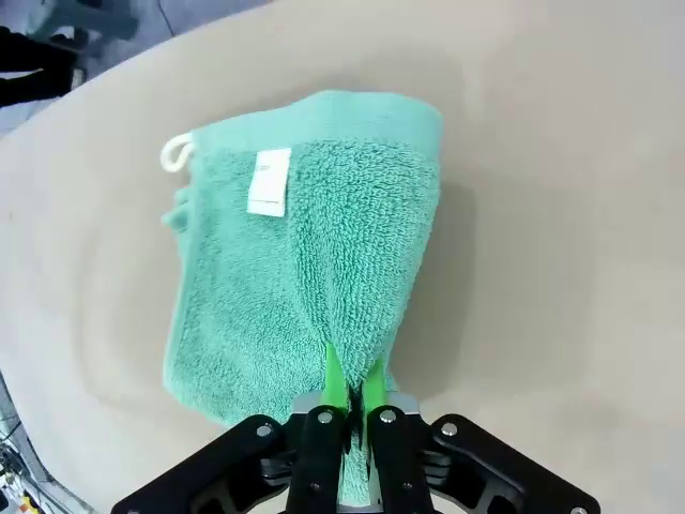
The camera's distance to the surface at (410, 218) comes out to 12 centimeters.
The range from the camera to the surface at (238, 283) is 17 centimeters.
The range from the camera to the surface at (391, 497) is 8 centimeters.
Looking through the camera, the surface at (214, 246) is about 17 centimeters away.
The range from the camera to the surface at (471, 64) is 16 centimeters.
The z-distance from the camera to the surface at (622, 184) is 15 centimeters.
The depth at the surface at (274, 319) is 16 centimeters.
